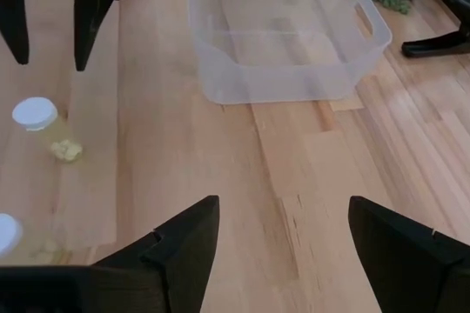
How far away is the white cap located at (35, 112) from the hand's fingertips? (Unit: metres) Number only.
0.211
